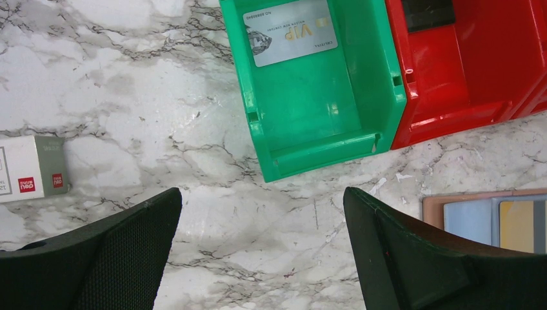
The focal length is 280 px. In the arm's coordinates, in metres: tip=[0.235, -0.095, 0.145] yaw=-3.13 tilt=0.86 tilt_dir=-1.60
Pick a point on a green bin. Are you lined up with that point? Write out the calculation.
Green bin: at (323, 110)
Spot straight below the gripper: (260, 175)
Error right in the image ~ 0.065 m
Error up in the image ~ 0.066 m
Image right, in the arm's axes = (cos(yaw), sin(yaw)) = (cos(-3.13), sin(-3.13)) = (-1.000, -0.012)
Image up, in the arm's axes = (-sin(yaw), cos(yaw)) = (0.012, -1.000)
Move = error right * image right + error up * image up = 0.065 * (-1.000, -0.012) + 0.066 * (0.012, -1.000) = (-0.064, -0.067) m
Target = tip + move = (0.235, -0.095) + (-0.064, -0.067) = (0.171, -0.162) m
Distance to move = sqrt((-0.064)**2 + (-0.067)**2) = 0.093 m
Lined up (within 0.02 m)? 0.093 >= 0.02, so no
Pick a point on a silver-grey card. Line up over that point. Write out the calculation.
Silver-grey card: at (290, 31)
Spot straight below the gripper: (260, 175)
Error right in the image ~ 0.031 m
Error up in the image ~ 0.145 m
Image right, in the arm's axes = (cos(yaw), sin(yaw)) = (cos(-3.13), sin(-3.13)) = (-1.000, -0.012)
Image up, in the arm's axes = (-sin(yaw), cos(yaw)) = (0.012, -1.000)
Move = error right * image right + error up * image up = 0.031 * (-1.000, -0.012) + 0.145 * (0.012, -1.000) = (-0.029, -0.145) m
Target = tip + move = (0.235, -0.095) + (-0.029, -0.145) = (0.206, -0.240) m
Distance to move = sqrt((-0.029)**2 + (-0.145)**2) = 0.148 m
Lined up before the move (within 0.02 m)? 0.148 >= 0.02, so no
